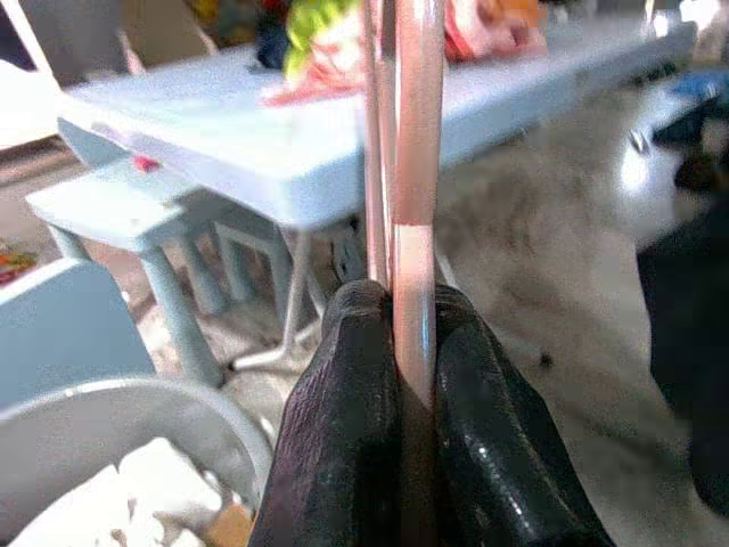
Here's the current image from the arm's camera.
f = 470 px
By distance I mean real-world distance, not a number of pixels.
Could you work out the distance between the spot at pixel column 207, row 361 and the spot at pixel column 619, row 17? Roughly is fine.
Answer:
distance from the spot at pixel column 207, row 361 to the spot at pixel column 619, row 17 is roughly 1.09 meters
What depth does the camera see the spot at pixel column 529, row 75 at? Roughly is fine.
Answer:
Relative to the camera, the spot at pixel column 529, row 75 sits at a depth of 0.50 meters.
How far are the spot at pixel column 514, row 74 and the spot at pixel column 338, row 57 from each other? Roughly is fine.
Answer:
The actual distance between the spot at pixel column 514, row 74 and the spot at pixel column 338, row 57 is close to 0.20 meters.
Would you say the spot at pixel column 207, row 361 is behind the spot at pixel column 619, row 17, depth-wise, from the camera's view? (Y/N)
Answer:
Y.
